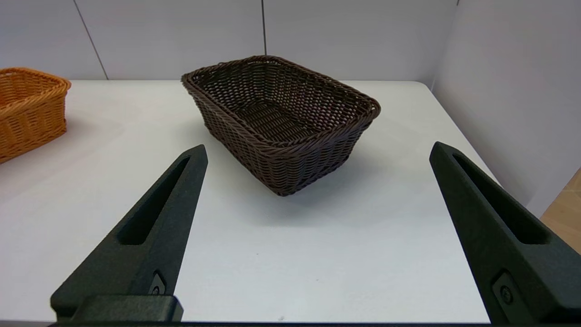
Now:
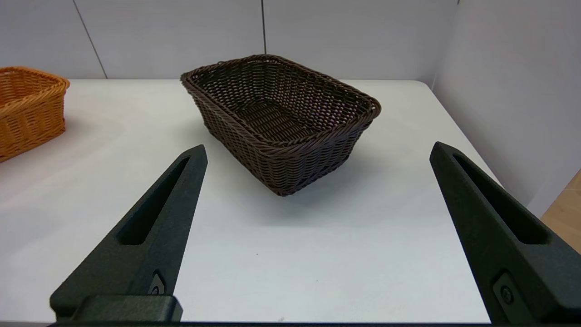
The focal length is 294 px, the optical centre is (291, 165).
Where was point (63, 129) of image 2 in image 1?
[65, 129]
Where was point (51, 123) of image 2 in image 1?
[53, 124]
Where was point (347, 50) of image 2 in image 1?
[346, 51]
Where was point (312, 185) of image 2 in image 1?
[312, 186]
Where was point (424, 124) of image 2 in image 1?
[424, 125]
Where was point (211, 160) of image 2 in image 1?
[212, 160]
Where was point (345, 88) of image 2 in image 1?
[344, 89]
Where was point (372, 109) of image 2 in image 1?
[372, 109]
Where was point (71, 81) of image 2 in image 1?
[73, 81]
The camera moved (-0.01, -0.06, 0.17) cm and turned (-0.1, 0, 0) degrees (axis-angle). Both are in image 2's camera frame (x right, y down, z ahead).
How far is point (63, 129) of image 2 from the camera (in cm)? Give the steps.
Same point in image 1: (65, 129)
Lens distortion: small
Corrected for the turn = (65, 129) rotated by (0.1, 0, 0) degrees = (65, 128)
Shift in x = 65 − 63 = 2 px, too small to triangulate
Depth by eye ≈ 50.8 cm
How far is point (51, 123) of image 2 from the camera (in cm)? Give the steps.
Same point in image 1: (53, 124)
Lens distortion: small
Corrected for the turn = (53, 124) rotated by (0.1, 0, 0) degrees = (53, 123)
Shift in x = 53 − 51 = 2 px, too small to triangulate
Depth by eye ≈ 47.8 cm
